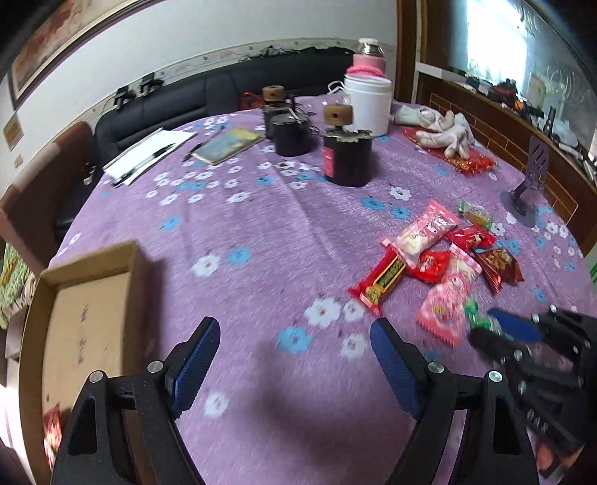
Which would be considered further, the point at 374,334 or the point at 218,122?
the point at 218,122

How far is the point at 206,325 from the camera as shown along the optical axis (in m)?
0.102

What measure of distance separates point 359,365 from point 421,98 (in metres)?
1.517

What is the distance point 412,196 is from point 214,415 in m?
0.292

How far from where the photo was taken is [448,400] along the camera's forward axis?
50 mm

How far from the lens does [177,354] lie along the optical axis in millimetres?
78

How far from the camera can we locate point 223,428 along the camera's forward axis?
4.61 inches

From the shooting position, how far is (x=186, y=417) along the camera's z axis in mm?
120

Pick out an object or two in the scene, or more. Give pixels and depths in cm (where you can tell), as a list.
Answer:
- red packet (52,425)
- cardboard box (89,261)
- green candy (475,312): 14.7 cm

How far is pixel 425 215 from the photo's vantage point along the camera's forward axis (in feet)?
0.656

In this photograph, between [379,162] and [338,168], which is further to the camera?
[379,162]

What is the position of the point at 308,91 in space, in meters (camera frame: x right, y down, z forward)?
(0.078, -0.979, 1.097)

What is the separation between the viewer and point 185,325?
0.543ft

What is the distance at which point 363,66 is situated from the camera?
1.046 ft

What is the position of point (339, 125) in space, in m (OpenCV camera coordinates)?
(0.049, -0.144, 0.217)

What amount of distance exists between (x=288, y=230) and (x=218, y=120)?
389 mm

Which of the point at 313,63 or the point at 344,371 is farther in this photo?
the point at 313,63

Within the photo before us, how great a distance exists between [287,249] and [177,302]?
109 millimetres
